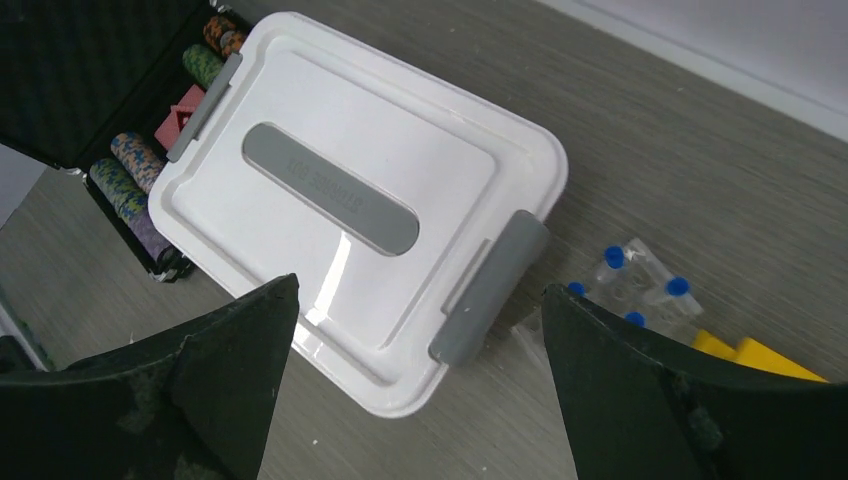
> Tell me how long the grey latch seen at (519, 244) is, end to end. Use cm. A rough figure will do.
10
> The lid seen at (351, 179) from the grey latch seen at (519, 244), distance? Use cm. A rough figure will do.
13
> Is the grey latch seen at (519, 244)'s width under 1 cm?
No
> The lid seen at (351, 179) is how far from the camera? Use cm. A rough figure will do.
31
